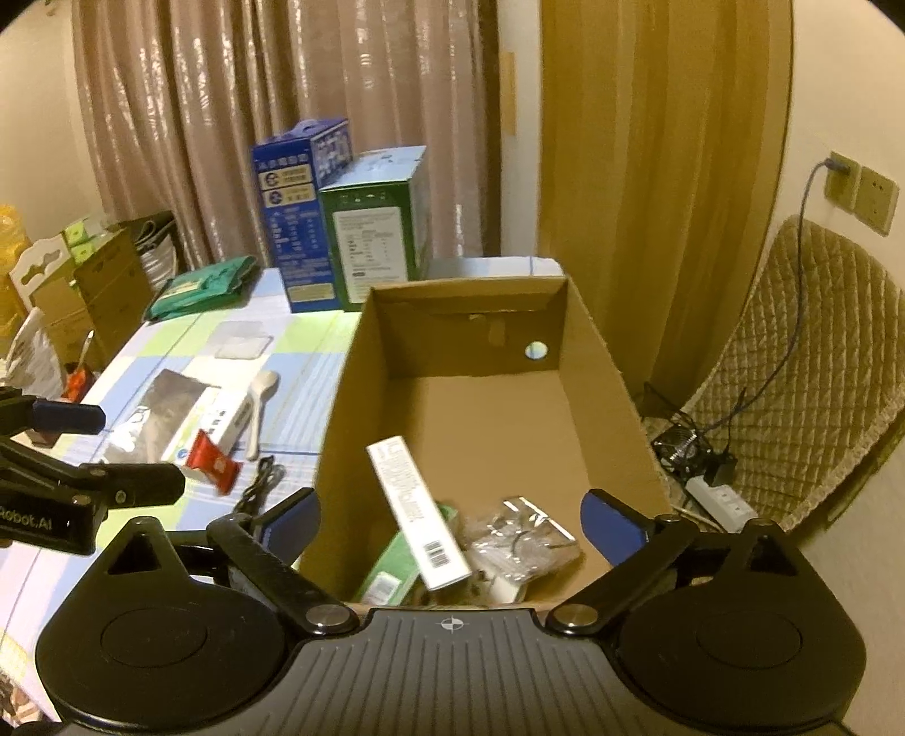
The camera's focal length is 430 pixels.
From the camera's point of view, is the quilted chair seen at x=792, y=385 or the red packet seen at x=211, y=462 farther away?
The quilted chair is more distant.

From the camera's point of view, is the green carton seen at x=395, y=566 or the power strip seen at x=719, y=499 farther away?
The power strip is more distant.

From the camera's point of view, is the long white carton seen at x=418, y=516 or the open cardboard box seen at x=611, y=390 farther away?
The open cardboard box is more distant.

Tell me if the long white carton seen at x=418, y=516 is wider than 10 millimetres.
Yep.

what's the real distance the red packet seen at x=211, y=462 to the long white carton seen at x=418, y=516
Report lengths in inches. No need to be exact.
About 10 inches apart.

